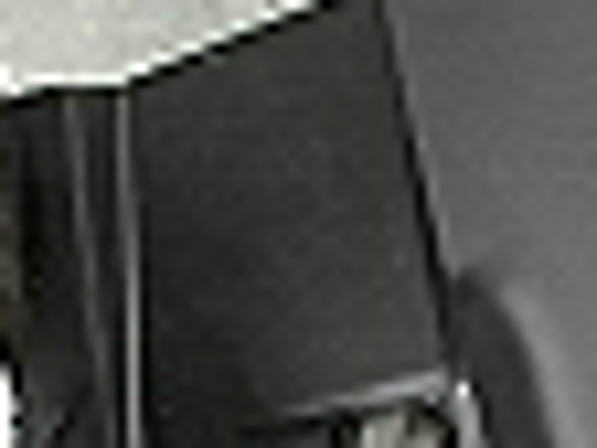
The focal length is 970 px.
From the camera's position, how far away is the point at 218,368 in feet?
1.86

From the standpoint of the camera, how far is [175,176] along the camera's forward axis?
1.992 feet

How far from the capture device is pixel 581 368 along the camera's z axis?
0.44m

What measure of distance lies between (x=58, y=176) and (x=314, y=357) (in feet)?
0.62

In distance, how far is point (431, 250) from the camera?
516 mm

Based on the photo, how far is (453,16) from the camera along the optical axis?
0.49 meters

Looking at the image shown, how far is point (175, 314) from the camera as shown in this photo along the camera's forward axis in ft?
1.93

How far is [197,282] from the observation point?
0.59 metres

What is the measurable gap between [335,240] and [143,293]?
0.13 meters

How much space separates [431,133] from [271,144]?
12.0cm

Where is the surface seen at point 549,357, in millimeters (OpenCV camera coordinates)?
(118, 63, 446)

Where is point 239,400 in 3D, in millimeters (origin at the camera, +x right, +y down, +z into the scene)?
(-34, 103, 555)

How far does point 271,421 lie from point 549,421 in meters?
0.17

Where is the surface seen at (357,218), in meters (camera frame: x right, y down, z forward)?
(0.033, -0.002, 0.542)

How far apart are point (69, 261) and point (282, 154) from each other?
0.14 meters

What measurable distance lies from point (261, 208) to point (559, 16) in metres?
0.20

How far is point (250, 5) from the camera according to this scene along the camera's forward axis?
0.82m

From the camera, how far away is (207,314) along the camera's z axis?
57.8 centimetres
